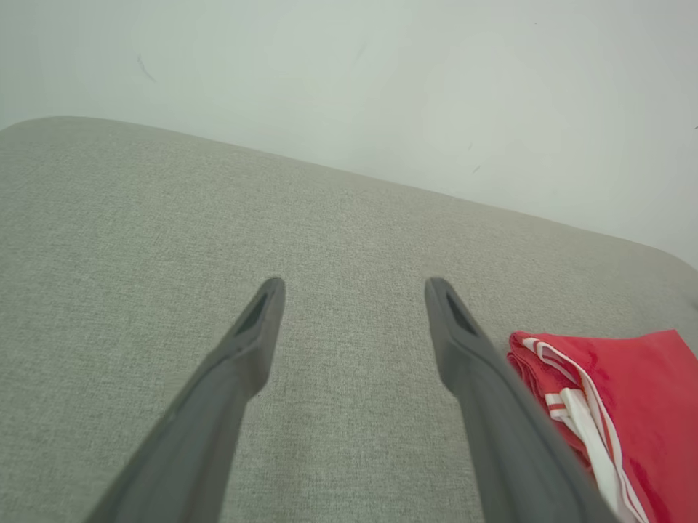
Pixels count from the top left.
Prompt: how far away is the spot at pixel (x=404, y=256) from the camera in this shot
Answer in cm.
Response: The spot at pixel (x=404, y=256) has a depth from the camera of 31.8 centimeters.

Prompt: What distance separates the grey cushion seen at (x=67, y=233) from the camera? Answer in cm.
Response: The camera is separated from the grey cushion seen at (x=67, y=233) by 24.5 centimeters.

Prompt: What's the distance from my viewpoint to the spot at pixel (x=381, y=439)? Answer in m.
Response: Along the camera's viewing axis, the spot at pixel (x=381, y=439) is 0.199 meters out.

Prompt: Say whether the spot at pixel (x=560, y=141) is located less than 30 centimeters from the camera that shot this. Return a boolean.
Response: False

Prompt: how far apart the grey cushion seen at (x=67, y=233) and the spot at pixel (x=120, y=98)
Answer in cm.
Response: From the grey cushion seen at (x=67, y=233) to the spot at pixel (x=120, y=98) it is 40.4 centimeters.

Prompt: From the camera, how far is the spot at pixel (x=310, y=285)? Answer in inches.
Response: From where the picture was taken, the spot at pixel (x=310, y=285) is about 10.3 inches away.

